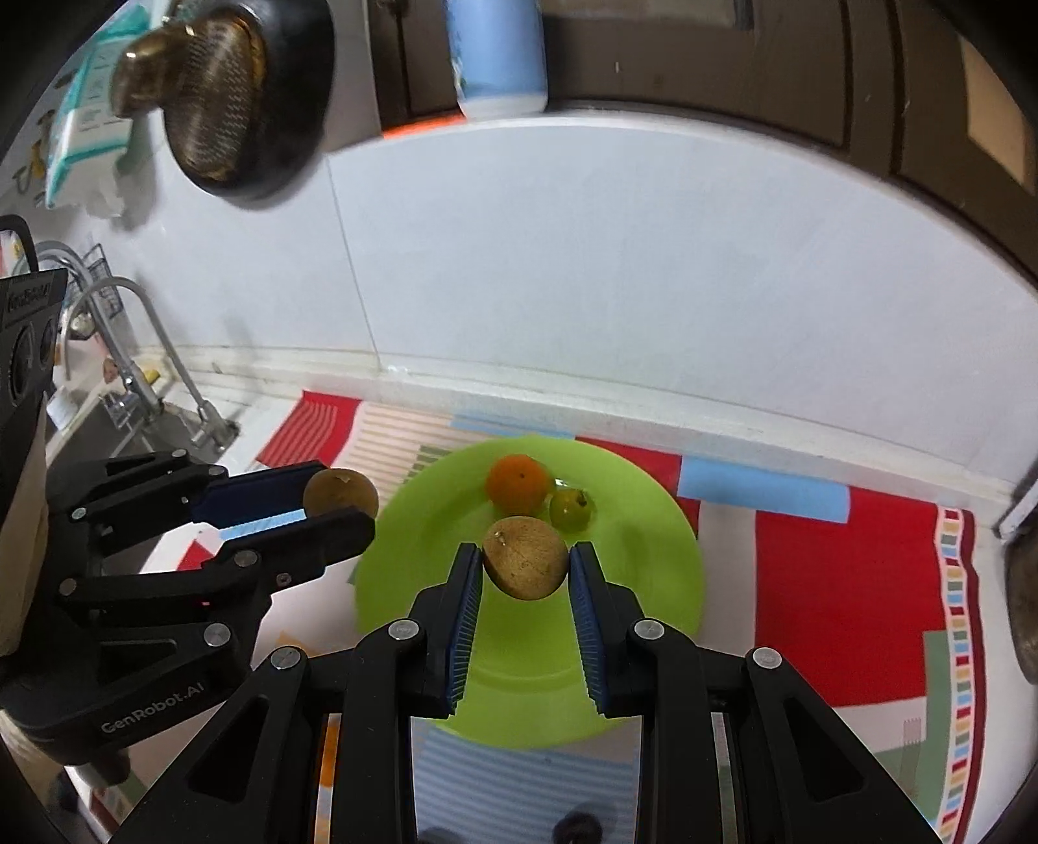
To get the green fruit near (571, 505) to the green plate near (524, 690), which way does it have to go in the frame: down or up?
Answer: down
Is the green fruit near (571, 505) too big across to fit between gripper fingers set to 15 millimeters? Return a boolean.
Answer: True
